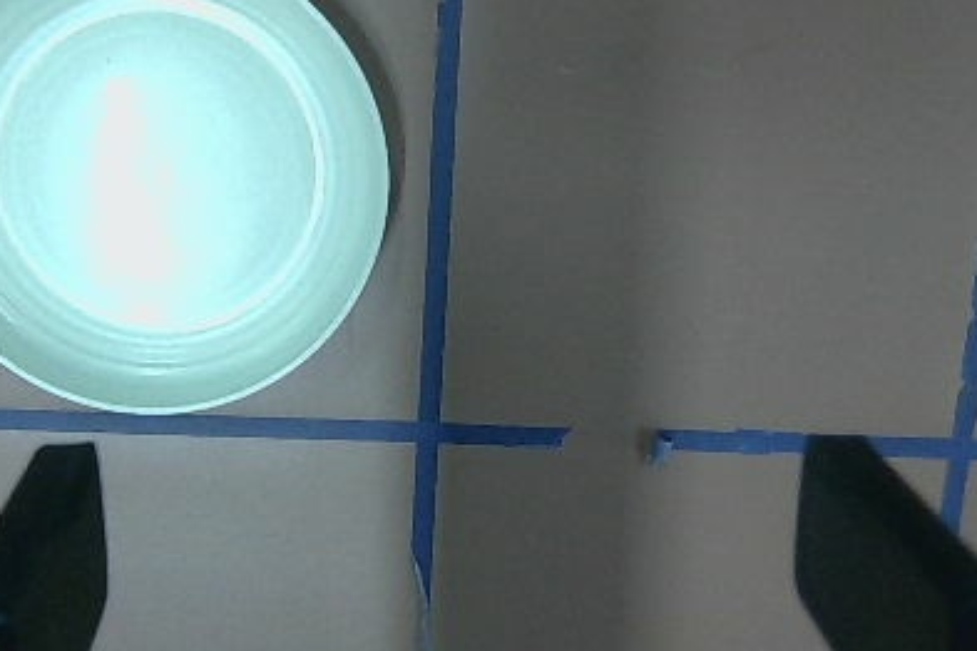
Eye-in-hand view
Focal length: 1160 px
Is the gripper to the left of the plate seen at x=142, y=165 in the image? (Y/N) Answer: N
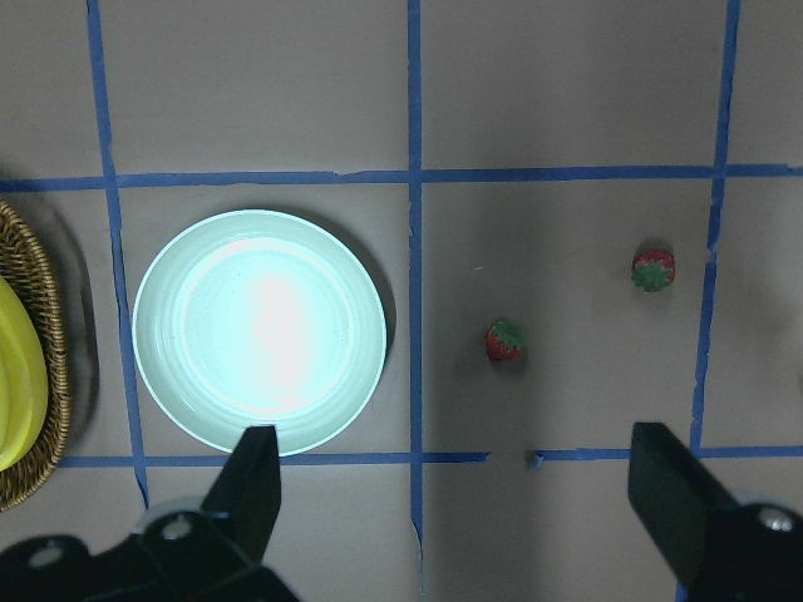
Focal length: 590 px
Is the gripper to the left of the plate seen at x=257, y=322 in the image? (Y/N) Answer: N
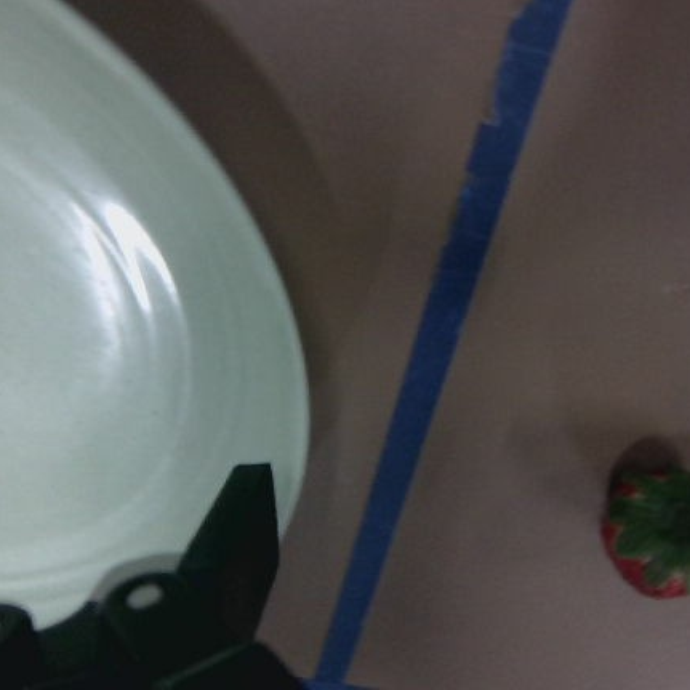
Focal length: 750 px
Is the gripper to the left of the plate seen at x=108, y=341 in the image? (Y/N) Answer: N
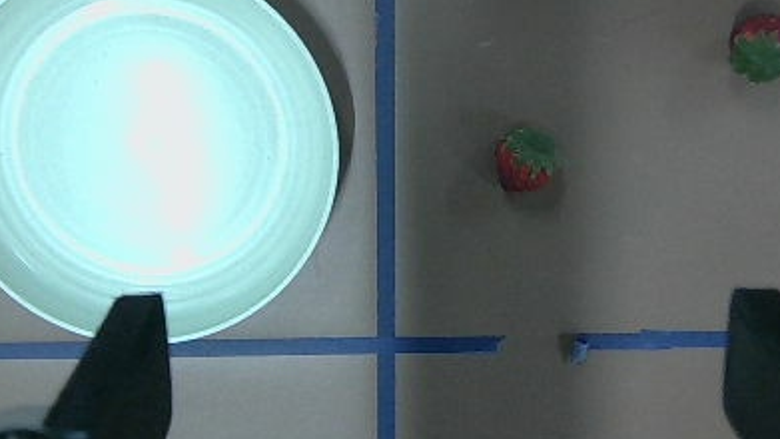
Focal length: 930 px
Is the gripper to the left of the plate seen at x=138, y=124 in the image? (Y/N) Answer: N
